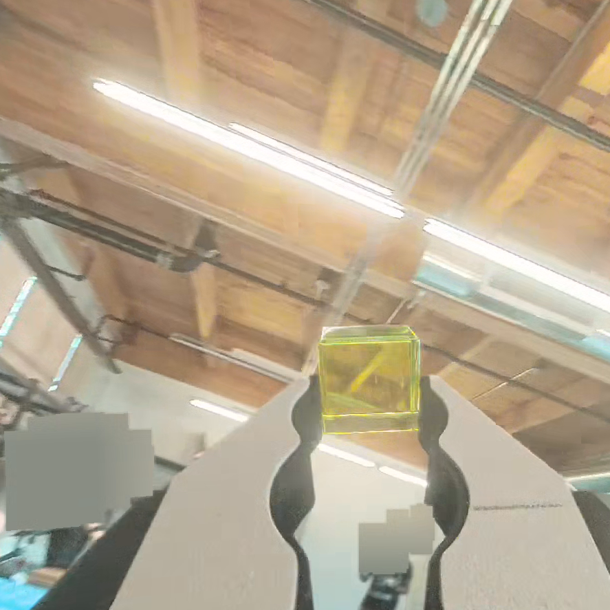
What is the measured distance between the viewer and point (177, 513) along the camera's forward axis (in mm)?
87

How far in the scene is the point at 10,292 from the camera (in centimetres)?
504.0

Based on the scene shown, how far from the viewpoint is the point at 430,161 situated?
3389 mm

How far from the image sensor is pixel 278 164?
2.170 meters

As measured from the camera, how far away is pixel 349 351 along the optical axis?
0.142m

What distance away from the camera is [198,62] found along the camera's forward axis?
11.185ft

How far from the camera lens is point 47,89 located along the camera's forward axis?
11.904 feet

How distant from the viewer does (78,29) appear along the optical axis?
3625mm
